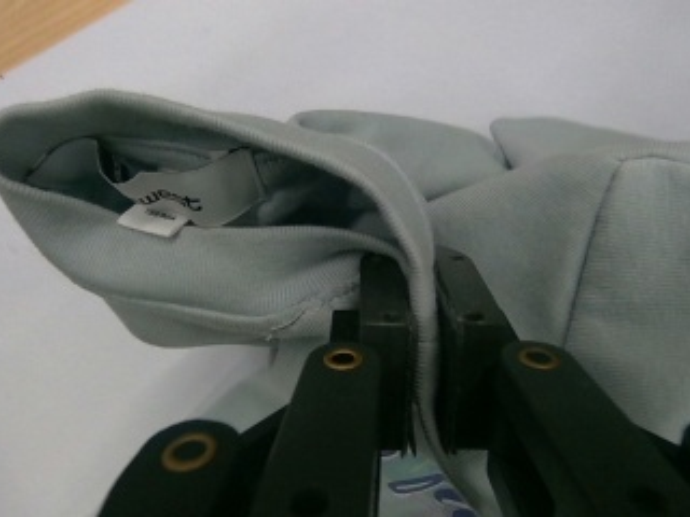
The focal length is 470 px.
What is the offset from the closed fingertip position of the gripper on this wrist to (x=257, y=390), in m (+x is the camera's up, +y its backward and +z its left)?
(-0.051, -0.096, 0.052)

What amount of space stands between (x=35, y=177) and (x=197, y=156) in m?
0.03

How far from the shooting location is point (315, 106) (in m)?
0.26

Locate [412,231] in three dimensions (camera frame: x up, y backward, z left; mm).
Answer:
(5, -91, -13)

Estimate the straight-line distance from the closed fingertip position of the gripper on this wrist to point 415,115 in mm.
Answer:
175

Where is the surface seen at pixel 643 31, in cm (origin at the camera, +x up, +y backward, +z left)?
(14.3, -28.6, -18.8)

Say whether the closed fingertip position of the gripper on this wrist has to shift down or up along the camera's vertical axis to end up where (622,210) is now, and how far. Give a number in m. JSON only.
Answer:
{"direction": "up", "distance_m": 0.020}

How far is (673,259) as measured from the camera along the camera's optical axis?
11.1 cm

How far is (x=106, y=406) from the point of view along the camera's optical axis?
21.0 centimetres

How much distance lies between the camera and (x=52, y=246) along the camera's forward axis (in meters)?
0.10

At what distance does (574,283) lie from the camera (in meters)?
0.12

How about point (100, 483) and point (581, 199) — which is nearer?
point (581, 199)

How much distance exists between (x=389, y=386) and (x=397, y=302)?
0.050ft

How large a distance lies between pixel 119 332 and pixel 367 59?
7.89 inches

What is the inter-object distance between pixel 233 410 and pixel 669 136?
0.906 feet

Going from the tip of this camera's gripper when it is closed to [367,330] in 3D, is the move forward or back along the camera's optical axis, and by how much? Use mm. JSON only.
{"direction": "back", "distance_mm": 34}

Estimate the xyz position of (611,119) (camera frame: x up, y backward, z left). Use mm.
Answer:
(80, -263, -154)

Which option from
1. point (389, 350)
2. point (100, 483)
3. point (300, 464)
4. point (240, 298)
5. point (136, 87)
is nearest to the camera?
point (300, 464)

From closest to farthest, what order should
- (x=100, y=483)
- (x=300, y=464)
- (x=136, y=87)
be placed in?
(x=300, y=464) → (x=100, y=483) → (x=136, y=87)

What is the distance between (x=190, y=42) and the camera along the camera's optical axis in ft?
0.91

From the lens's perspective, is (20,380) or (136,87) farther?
(136,87)

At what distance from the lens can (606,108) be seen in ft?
0.87

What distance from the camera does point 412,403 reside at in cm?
8.7

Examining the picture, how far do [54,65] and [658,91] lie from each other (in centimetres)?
35.2

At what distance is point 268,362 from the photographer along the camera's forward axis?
8.46 inches

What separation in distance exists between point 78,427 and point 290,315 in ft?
0.51

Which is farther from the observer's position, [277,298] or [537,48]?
[537,48]
